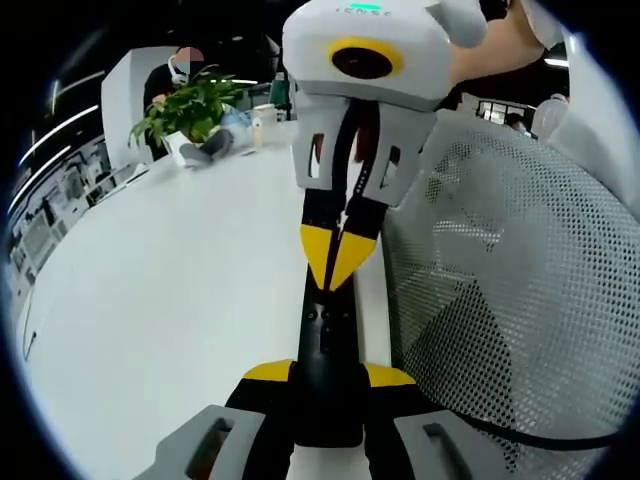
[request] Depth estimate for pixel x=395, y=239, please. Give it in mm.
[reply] 220 mm.
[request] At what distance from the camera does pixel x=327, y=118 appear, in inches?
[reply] 3.8 in.
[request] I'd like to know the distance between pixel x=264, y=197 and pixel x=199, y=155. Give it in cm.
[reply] 32.4 cm.
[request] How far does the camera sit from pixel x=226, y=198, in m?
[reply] 0.312 m.
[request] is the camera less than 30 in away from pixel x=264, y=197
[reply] Yes.
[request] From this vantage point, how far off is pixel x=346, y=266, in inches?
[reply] 5.3 in.
